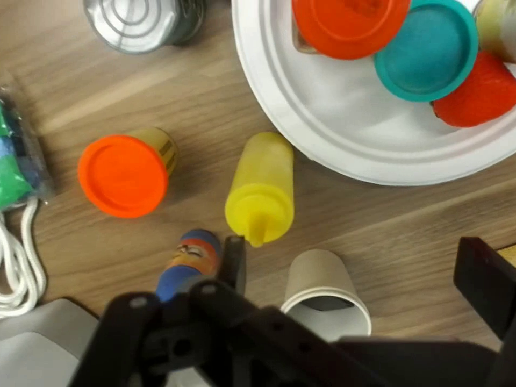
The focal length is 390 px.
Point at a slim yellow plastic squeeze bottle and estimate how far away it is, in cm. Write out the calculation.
Position in the image: (260, 210)
Edge pixels: (230, 189), (293, 189)
Span in pixels = 293 - 230 = 63 px
Physical span ~ 3.3 cm
Depth = focal length * physical span / span in pixels = 390 * 3.3 / 63 = 20.4 cm
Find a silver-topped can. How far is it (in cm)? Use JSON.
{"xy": [138, 26], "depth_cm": 18.9}
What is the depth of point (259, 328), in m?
0.091
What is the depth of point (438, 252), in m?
0.306
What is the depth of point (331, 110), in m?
0.260
